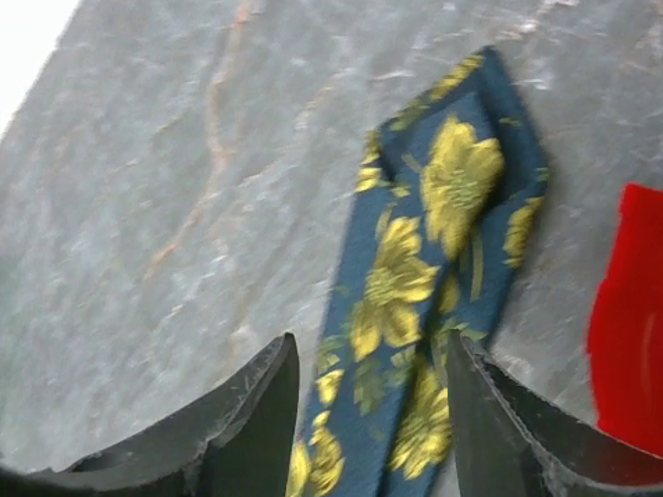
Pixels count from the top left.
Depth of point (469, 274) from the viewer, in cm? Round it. 19 cm
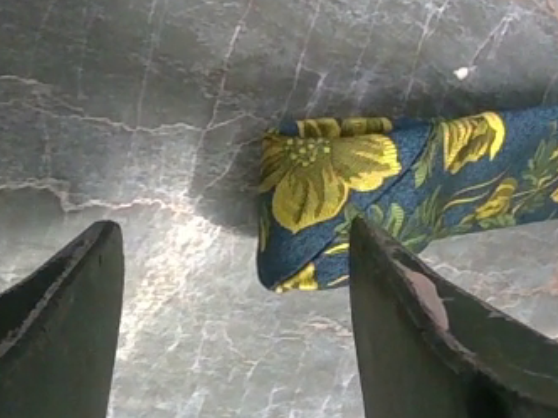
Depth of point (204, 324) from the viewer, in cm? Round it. 19 cm
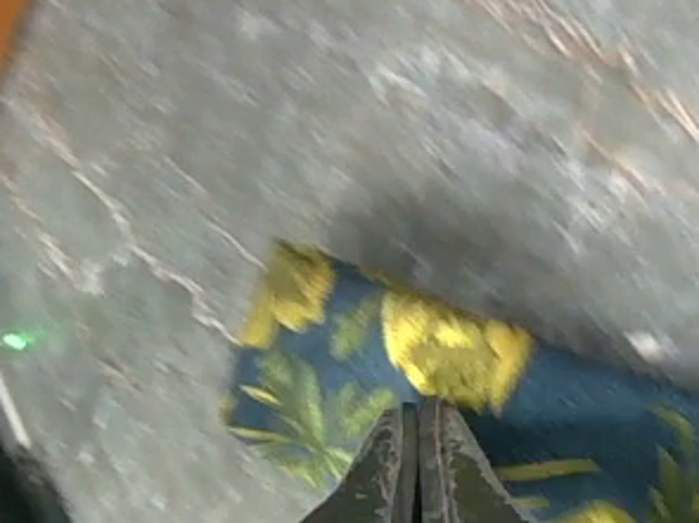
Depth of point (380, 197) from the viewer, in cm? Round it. 19 cm
